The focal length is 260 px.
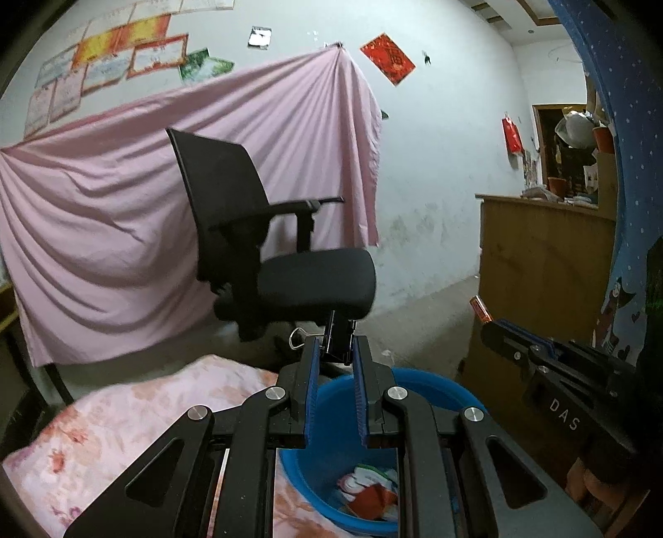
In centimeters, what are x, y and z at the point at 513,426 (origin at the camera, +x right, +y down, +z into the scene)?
(56.0, 45.8, 54.0)

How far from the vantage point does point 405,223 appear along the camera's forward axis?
1.420m

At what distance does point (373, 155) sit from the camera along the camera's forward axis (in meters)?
1.019

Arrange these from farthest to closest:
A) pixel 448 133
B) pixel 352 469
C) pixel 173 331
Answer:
pixel 448 133 → pixel 173 331 → pixel 352 469

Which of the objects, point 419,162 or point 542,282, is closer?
point 542,282

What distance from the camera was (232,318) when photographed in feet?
1.958

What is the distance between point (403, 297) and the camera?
155.9 centimetres

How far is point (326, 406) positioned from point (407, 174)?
135.5 cm

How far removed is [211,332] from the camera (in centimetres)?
102.9

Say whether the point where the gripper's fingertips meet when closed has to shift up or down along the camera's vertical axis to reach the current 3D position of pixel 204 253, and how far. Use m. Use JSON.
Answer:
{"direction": "up", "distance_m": 0.096}

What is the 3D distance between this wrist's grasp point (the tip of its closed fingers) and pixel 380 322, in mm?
1314

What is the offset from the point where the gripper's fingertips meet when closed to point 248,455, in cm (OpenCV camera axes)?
(-2.1, 1.0, -7.9)

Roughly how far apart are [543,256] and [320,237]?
895mm

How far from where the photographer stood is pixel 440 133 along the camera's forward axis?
1.398 meters

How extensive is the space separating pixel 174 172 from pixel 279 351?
2.975 feet

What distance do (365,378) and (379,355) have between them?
3.650ft

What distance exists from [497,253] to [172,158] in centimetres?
113.0

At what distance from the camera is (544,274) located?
0.459 m

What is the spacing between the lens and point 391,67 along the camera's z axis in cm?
111.1

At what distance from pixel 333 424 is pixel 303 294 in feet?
0.982

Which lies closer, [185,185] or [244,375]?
[244,375]

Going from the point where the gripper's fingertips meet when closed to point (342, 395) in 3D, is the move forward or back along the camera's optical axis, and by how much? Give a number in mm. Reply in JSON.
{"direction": "forward", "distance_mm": 230}

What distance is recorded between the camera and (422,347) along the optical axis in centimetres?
115.9

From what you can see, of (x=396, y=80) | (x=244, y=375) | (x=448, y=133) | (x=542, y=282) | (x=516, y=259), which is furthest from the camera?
(x=448, y=133)

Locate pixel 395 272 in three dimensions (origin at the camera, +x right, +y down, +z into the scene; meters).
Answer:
(0.370, -0.036, 1.474)

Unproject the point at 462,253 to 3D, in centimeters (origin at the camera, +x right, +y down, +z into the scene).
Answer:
(98.8, -19.8, 176.2)
